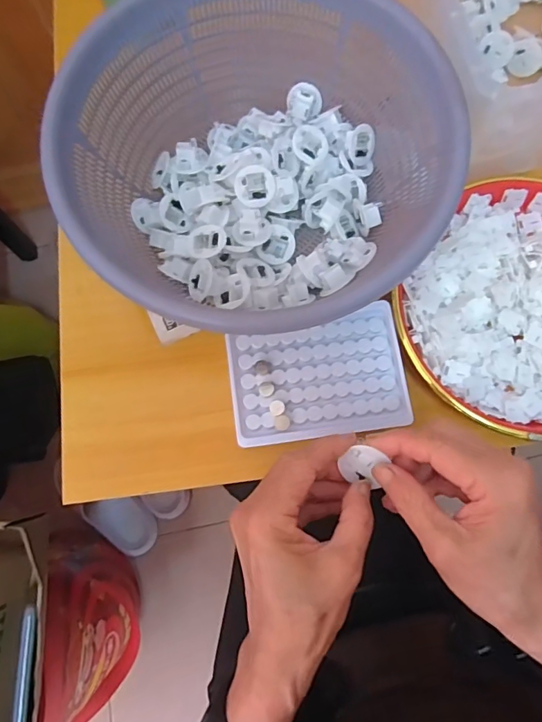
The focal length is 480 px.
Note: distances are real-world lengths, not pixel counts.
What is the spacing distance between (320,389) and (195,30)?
0.31 metres

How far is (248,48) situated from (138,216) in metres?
0.17

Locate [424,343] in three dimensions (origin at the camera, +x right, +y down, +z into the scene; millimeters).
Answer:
(123, -15, 384)

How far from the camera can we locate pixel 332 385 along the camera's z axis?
363 mm

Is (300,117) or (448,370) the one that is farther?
(300,117)

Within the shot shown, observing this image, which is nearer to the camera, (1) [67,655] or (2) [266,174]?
(2) [266,174]

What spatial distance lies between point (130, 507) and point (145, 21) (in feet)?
2.34

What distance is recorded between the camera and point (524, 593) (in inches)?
9.45

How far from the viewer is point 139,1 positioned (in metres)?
0.35

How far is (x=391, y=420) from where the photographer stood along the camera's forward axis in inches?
14.05

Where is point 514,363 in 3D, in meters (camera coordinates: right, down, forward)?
(0.197, 0.002, 0.388)

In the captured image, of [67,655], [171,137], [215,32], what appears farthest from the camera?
[67,655]

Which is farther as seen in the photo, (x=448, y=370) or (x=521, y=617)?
(x=448, y=370)

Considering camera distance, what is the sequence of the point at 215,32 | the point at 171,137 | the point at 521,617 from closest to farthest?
the point at 521,617 → the point at 215,32 → the point at 171,137

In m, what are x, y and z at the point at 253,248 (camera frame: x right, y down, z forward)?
(-0.014, -0.094, 0.397)

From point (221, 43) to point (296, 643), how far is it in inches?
17.66

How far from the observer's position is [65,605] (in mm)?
581

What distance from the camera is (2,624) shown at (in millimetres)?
452

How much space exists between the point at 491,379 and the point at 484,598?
7.63 inches

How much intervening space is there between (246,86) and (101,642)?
2.252 ft

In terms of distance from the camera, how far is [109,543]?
2.669 feet

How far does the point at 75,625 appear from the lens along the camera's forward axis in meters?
0.58

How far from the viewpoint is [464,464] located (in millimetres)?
252
